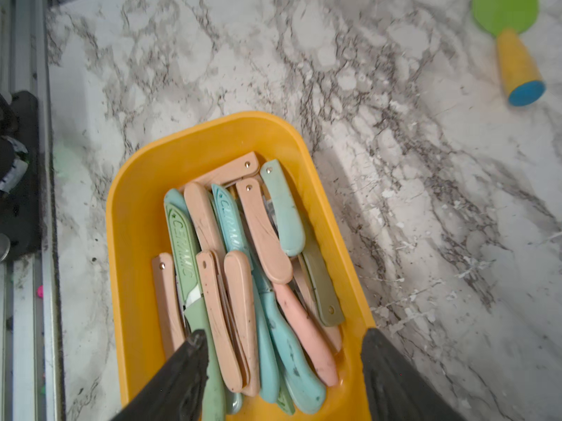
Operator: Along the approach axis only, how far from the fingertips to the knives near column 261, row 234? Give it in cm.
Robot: 11.2 cm
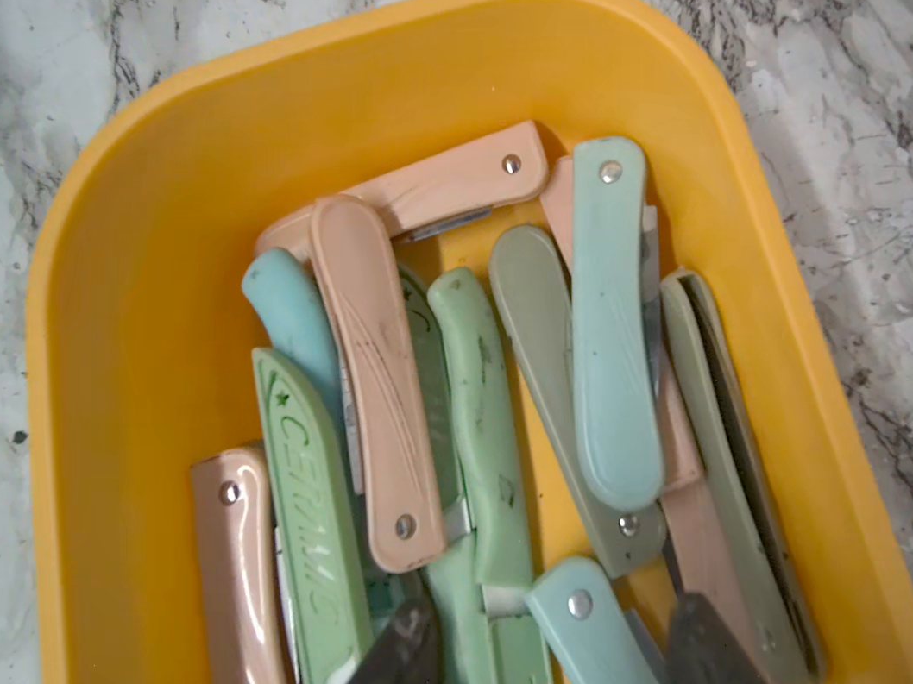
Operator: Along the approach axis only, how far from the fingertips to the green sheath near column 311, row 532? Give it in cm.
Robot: 4.3 cm
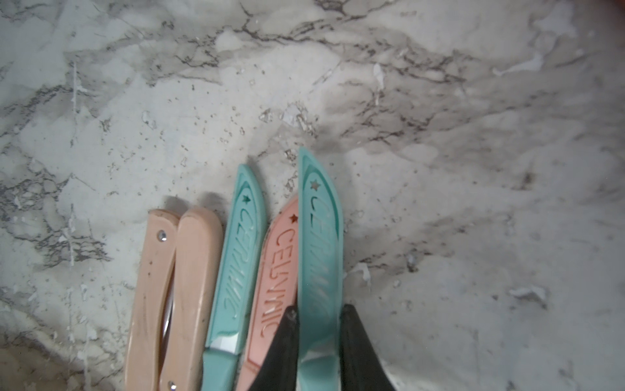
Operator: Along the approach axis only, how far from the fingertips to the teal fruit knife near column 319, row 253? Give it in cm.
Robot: 0.7 cm
